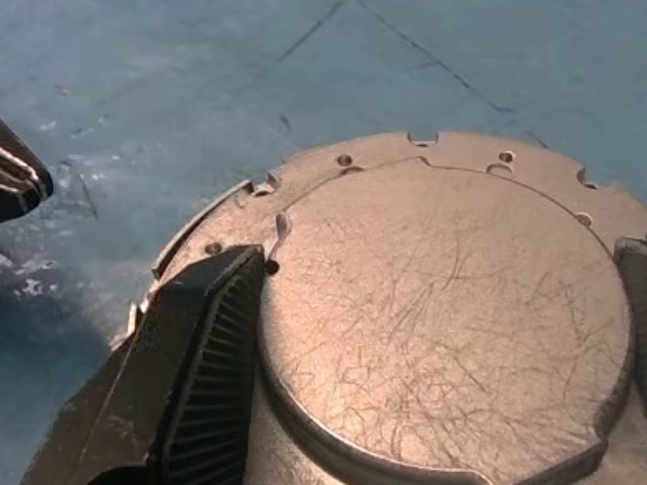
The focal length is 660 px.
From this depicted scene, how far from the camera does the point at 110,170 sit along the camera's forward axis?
19.7cm

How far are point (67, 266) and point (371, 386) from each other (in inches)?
4.47

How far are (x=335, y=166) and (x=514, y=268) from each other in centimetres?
4.2

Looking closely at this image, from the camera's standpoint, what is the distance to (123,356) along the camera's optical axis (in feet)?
0.246

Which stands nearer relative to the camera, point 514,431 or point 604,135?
point 514,431

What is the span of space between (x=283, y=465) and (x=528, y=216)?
2.13 inches

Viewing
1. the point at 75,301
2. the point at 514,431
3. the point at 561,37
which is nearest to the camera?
the point at 514,431

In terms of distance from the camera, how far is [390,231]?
107 mm

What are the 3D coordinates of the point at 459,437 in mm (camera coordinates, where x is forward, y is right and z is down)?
(82, 17, 24)

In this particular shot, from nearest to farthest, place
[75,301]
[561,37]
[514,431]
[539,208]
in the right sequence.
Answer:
[514,431] < [539,208] < [75,301] < [561,37]

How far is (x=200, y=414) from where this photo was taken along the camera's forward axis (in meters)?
0.075

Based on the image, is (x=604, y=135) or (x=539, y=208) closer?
(x=539, y=208)

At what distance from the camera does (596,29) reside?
0.708ft

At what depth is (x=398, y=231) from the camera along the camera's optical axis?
0.106m

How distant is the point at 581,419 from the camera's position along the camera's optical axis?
0.083m

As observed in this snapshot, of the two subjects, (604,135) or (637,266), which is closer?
(637,266)

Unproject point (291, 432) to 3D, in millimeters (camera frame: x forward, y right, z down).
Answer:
(91, -4, 26)

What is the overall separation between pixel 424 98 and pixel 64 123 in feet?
0.387

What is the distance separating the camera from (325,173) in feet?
0.409

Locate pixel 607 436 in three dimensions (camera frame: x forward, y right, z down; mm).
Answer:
(86, 38, 26)

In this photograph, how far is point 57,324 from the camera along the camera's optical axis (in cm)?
16.2

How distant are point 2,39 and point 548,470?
260 mm
